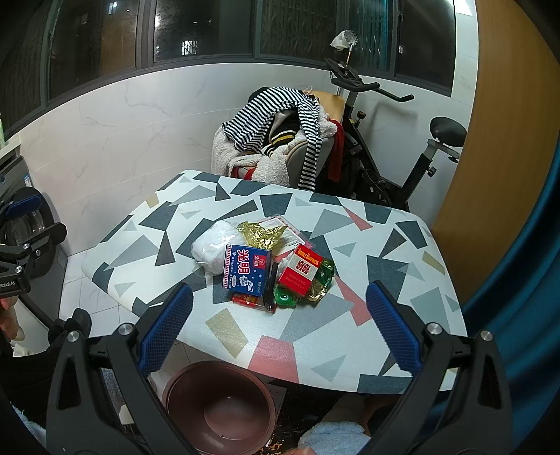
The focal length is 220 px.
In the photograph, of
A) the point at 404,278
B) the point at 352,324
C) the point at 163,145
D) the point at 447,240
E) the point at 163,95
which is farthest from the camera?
the point at 163,145

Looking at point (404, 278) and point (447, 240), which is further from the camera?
point (447, 240)

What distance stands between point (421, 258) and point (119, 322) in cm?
123.7

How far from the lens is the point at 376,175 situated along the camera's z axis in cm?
101.6

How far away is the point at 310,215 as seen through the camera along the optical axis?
630 millimetres

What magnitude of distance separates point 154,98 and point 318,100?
0.89 m

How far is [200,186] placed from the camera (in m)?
0.74

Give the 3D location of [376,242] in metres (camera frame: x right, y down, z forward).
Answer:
(0.261, 0.048, 0.541)

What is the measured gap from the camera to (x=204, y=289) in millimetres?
405

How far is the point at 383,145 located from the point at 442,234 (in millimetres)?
907

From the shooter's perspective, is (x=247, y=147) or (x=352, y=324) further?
(x=247, y=147)

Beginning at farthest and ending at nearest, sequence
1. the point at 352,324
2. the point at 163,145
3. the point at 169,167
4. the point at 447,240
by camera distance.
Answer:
the point at 169,167
the point at 163,145
the point at 447,240
the point at 352,324

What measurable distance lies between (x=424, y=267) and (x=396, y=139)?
1035mm

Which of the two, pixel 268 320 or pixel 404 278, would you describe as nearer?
pixel 268 320

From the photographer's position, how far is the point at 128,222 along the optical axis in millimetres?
553

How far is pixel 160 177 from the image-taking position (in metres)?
1.17

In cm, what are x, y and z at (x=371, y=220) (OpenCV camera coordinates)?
(27.9, -1.3, 62.0)

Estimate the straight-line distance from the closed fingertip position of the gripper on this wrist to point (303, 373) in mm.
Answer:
256

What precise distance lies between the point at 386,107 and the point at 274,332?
1443 mm

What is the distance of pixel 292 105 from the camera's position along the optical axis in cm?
88.7

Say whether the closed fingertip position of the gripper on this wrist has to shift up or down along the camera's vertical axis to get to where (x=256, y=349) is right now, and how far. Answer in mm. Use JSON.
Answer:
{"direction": "down", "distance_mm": 172}

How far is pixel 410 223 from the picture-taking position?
2.035 feet

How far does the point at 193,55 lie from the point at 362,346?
1.58 meters

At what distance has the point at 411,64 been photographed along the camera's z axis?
3.045 ft

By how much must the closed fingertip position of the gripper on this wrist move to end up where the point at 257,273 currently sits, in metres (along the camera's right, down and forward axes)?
(-0.041, 0.049, 0.237)

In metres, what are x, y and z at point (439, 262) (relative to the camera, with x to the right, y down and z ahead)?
(0.449, 0.108, 0.479)

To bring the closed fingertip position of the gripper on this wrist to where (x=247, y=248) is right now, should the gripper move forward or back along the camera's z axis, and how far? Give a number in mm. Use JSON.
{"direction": "forward", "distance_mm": 246}
